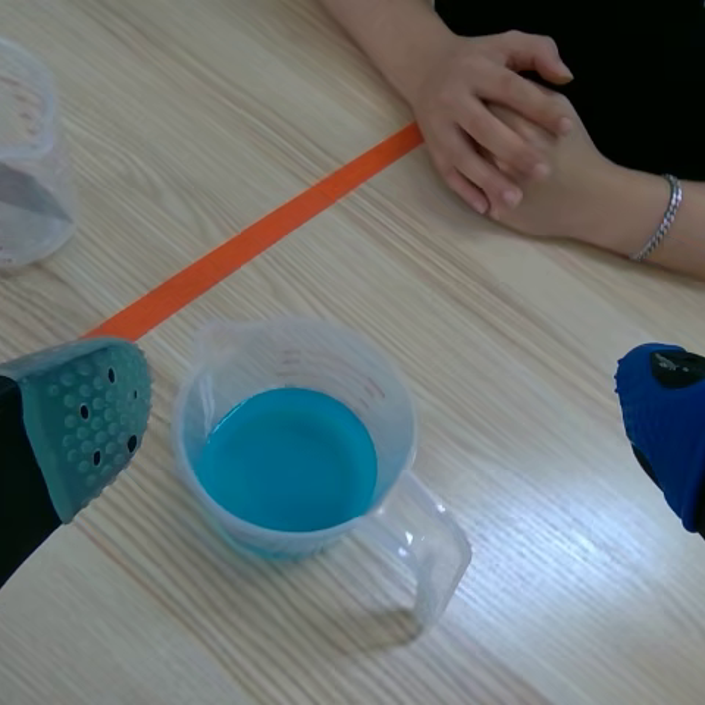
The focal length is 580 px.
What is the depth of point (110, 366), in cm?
9.7
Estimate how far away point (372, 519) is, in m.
0.217
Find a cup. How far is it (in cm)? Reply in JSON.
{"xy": [247, 360], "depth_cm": 24.6}
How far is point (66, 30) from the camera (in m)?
0.416
